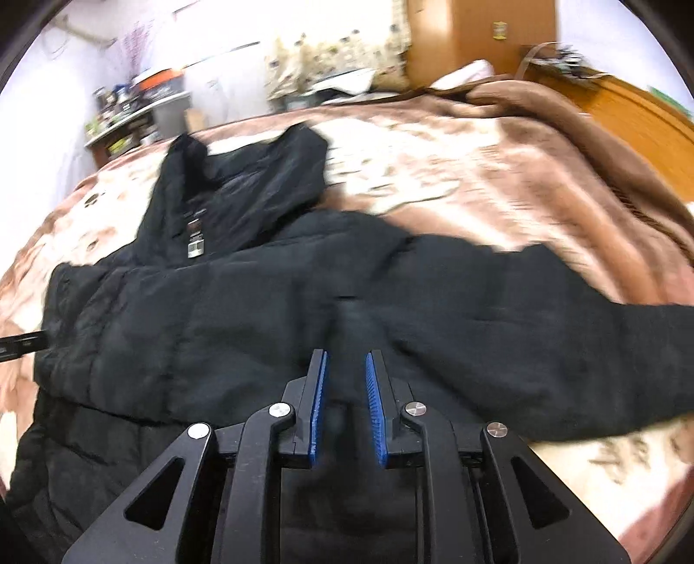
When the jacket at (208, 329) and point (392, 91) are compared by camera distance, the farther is point (392, 91).
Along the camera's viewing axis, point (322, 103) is 48 inches out.
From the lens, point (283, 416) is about 3 inches away.
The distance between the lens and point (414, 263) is 9 inches.
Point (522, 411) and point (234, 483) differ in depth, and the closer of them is point (234, 483).
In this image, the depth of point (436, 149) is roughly 20 inches.
